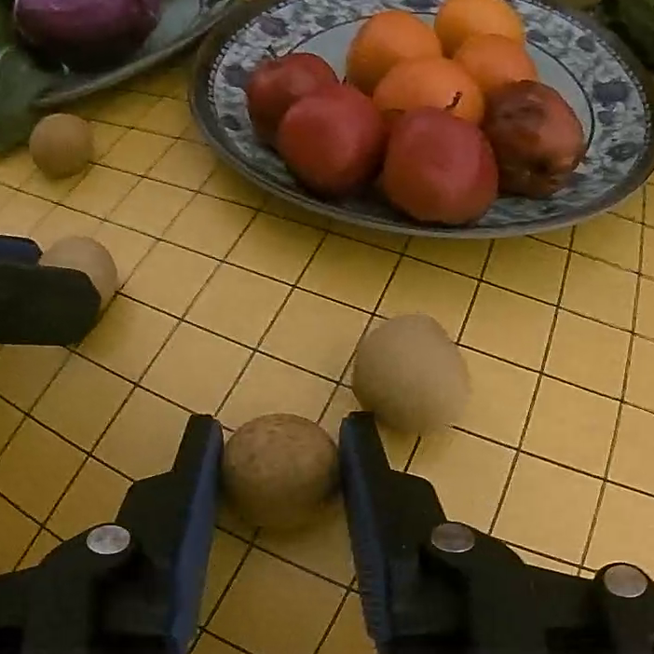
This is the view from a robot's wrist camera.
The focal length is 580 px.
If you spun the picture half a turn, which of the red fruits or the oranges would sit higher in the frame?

the red fruits

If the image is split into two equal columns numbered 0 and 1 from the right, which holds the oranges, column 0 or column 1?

column 0

